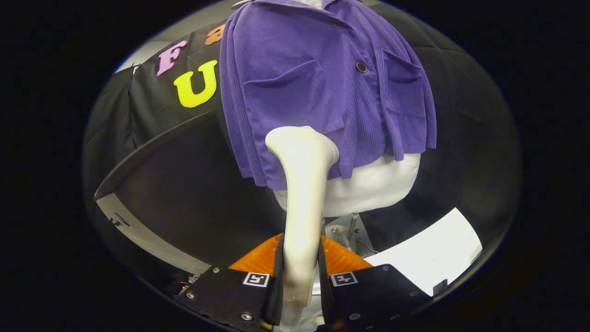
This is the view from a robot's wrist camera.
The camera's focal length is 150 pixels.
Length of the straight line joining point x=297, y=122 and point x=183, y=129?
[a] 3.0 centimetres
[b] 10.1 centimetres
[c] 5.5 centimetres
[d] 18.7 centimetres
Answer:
[d]
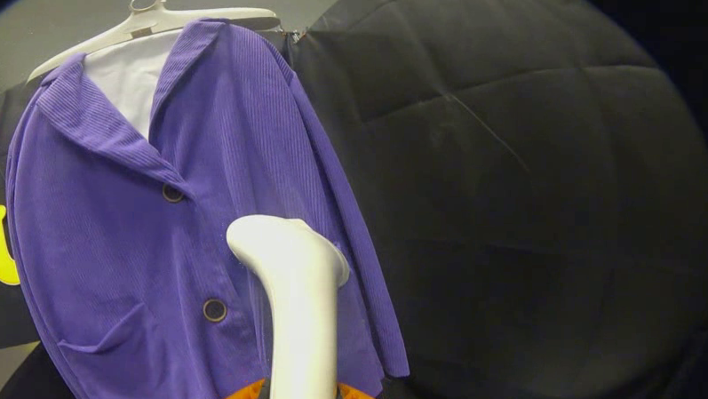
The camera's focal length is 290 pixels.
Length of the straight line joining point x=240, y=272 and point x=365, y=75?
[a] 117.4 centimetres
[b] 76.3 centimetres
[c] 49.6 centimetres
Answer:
[b]
